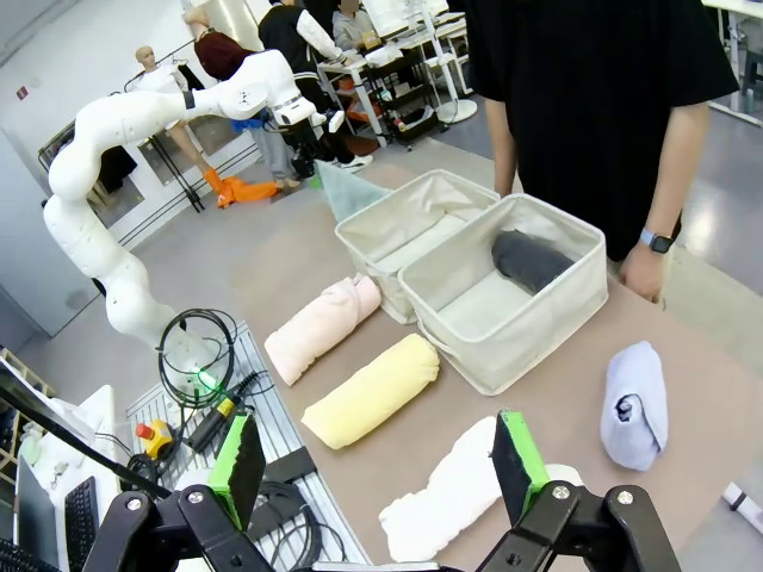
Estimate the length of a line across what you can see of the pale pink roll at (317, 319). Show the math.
True span ≈ 9.2 cm
Edges: (306, 306), (338, 342)
Span in pixels = √((338 − 306)² + (342 − 306)²) = 48 px
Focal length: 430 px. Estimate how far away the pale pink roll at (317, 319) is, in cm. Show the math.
Distance from the camera = focal length × true span / span in pixels = 430 × 9.2 / 48 = 82.4 cm
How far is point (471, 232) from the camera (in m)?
0.742
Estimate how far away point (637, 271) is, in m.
0.674
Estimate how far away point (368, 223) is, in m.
0.899
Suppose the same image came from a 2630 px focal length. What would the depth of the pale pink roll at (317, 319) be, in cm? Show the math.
Distance from the camera = focal length × true span / span in pixels = 2630 × 9.2 / 48 = 504.1 cm
